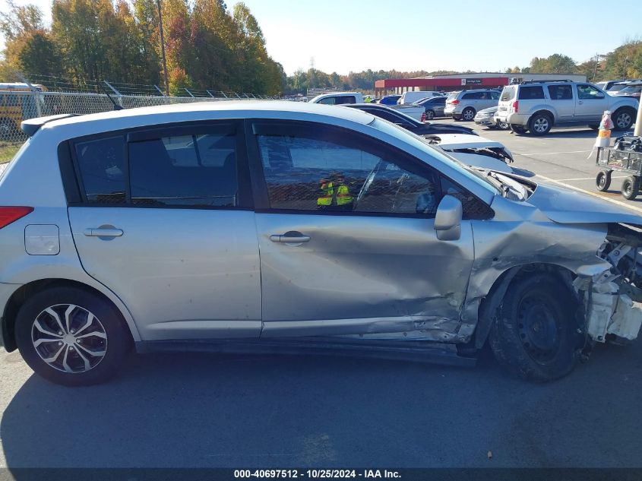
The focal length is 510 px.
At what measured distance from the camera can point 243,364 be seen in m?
3.77

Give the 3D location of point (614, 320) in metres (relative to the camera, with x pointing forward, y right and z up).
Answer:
(3.52, 2.02, -0.55)

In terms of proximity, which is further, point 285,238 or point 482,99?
point 482,99

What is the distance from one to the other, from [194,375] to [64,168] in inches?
65.0

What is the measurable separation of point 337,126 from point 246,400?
187cm

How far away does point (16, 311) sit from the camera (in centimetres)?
340

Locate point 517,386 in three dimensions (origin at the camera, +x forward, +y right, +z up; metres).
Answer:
(3.38, 1.30, -0.97)

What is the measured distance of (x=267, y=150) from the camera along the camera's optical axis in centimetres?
328

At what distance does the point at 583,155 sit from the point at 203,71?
4050cm

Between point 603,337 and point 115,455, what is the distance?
126 inches

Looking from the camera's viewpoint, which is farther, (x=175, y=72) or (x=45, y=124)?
(x=175, y=72)

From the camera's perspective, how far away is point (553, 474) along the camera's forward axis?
2.62m

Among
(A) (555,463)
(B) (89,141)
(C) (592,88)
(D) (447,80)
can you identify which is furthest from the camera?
(D) (447,80)

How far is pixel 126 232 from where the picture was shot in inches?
126

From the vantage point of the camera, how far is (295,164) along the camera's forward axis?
329 cm

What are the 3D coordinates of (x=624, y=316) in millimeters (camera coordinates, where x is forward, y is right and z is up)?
(3475, 2067, -517)

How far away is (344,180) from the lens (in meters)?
3.30

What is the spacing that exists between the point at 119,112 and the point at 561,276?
3182 millimetres

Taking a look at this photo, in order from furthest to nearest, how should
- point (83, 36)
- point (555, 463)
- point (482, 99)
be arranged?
point (83, 36)
point (482, 99)
point (555, 463)

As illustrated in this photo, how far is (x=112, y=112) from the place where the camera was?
357 centimetres

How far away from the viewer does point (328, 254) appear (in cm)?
322

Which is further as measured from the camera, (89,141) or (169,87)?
(169,87)

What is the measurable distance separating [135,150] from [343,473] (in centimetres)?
232
